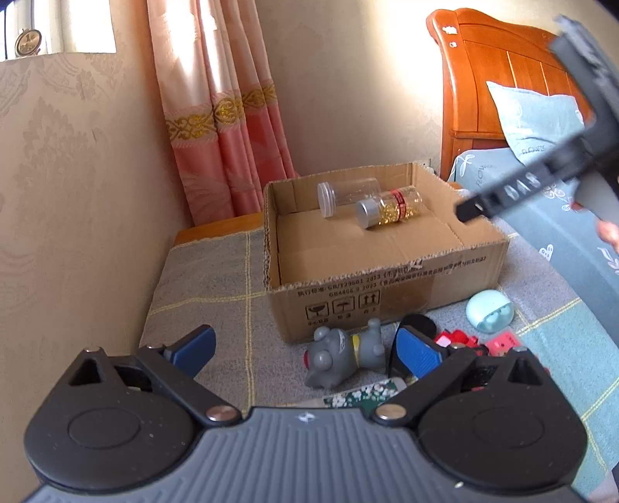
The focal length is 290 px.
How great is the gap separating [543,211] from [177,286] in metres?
0.890

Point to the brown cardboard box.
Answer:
[387,282]

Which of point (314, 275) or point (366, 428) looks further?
point (314, 275)

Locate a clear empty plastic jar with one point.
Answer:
(348, 193)

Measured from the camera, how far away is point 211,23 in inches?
14.15

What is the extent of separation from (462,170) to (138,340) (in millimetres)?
1114

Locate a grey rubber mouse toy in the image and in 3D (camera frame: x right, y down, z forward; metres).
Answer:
[344,357], at (0.032, 0.079, 0.226)

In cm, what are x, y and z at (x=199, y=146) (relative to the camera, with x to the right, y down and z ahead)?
(-19.8, -21.5, 48.8)

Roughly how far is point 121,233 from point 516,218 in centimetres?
96.1

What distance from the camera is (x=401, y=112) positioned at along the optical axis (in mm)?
1040

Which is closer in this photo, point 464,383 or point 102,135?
point 464,383

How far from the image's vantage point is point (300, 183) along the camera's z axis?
435mm

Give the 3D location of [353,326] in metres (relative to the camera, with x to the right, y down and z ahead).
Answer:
(0.047, 0.065, 0.276)

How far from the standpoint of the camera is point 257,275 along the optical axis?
37.2 cm

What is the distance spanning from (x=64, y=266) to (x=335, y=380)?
276 mm

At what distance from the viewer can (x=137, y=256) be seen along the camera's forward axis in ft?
1.180

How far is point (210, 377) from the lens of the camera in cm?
25.8

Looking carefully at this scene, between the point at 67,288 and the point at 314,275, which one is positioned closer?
the point at 67,288

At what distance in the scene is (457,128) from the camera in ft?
2.976

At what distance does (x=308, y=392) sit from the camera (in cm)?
23.9
